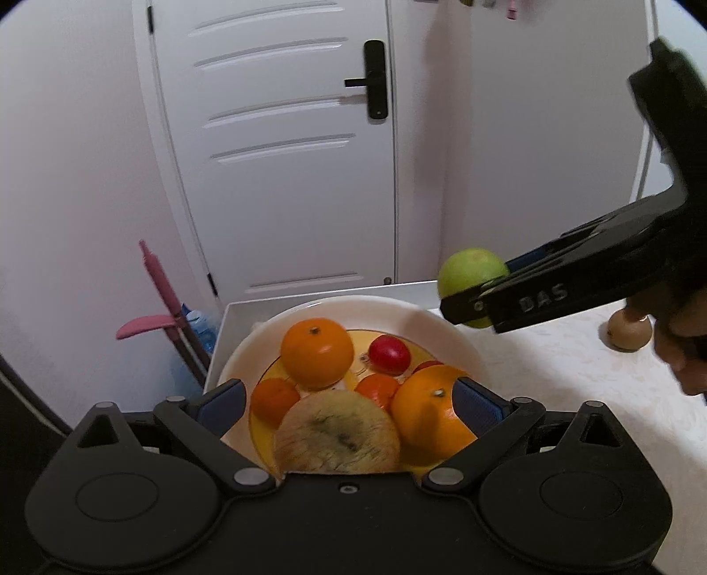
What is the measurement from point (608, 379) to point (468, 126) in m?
0.86

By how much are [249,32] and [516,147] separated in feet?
2.78

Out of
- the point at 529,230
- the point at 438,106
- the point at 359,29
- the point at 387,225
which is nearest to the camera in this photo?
the point at 529,230

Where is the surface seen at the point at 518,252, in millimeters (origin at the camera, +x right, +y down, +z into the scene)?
(411, -130, 723)

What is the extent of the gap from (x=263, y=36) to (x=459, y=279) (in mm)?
1031

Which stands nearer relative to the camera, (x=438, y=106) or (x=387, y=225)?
(x=438, y=106)

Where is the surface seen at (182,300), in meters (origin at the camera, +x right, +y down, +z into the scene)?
(-0.621, -0.020, 1.118)

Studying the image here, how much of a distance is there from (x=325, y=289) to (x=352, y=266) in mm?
153

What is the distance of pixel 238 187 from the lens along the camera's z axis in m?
1.05

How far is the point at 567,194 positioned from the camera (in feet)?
1.63

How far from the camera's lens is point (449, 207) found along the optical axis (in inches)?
44.48

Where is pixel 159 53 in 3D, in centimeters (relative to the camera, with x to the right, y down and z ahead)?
(-61.5, -81.7, 69.5)

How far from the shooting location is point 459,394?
0.417 feet

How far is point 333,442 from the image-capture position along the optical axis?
0.16 meters

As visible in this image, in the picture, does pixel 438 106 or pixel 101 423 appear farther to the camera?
pixel 438 106

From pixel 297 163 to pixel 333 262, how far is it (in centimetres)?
41.9

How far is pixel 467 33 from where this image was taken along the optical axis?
0.65m

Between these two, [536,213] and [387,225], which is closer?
[536,213]

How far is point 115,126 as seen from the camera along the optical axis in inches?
25.68

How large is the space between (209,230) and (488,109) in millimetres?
1015

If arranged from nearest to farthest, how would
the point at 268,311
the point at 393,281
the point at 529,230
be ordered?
the point at 268,311
the point at 529,230
the point at 393,281

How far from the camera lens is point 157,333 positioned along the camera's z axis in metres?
0.92

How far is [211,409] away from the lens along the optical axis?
109mm
